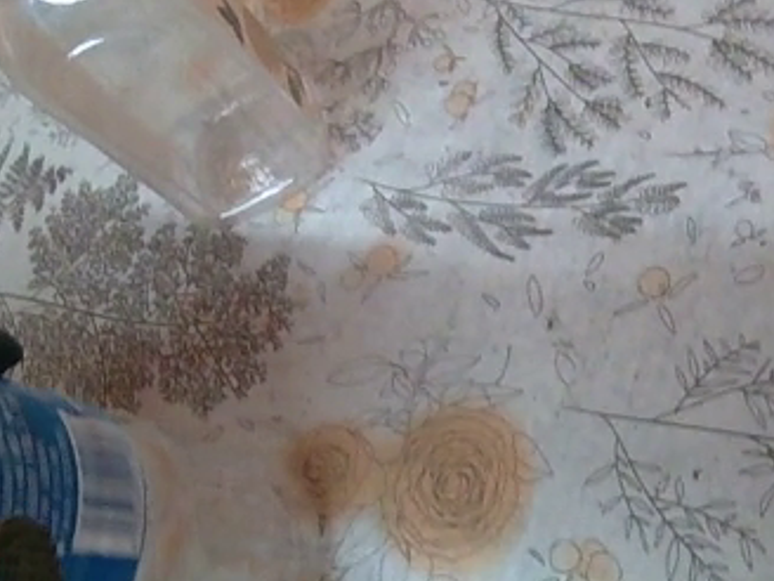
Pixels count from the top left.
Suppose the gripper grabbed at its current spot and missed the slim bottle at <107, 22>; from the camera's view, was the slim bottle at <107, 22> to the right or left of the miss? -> Left
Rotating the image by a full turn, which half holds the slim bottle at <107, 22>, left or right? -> Left
